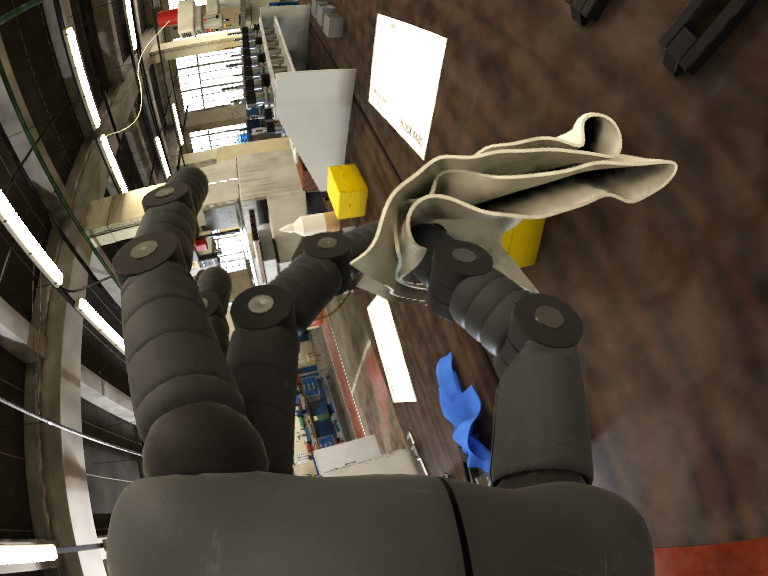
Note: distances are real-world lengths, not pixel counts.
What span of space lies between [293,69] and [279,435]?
99.9cm

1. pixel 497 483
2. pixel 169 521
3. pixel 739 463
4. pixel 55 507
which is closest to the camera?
pixel 169 521

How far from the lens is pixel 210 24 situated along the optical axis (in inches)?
165.16

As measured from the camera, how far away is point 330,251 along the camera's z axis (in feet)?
0.37

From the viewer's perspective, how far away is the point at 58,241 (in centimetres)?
377.9

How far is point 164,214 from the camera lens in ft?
0.27

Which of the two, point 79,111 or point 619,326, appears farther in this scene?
point 79,111

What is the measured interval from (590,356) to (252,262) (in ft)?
9.86

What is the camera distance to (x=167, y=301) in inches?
2.26

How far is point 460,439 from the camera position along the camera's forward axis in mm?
549

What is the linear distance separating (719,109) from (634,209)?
0.11 m

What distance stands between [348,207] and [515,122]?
0.60 meters

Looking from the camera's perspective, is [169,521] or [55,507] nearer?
[169,521]

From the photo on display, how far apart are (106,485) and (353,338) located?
4.85m

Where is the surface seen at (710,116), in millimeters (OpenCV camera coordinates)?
(224, -118, 157)

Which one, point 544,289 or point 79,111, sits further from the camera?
point 79,111

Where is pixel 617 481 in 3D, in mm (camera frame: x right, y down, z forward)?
(247, 204, 289)

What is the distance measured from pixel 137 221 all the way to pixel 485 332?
5818 millimetres

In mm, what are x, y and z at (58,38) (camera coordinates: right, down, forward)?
(-5502, -4217, 3260)

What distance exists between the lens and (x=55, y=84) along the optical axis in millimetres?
3680

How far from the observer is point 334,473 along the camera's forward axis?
12.202 ft

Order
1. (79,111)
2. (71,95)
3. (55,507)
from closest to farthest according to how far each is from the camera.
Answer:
(55,507)
(71,95)
(79,111)

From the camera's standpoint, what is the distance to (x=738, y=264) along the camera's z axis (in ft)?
0.54
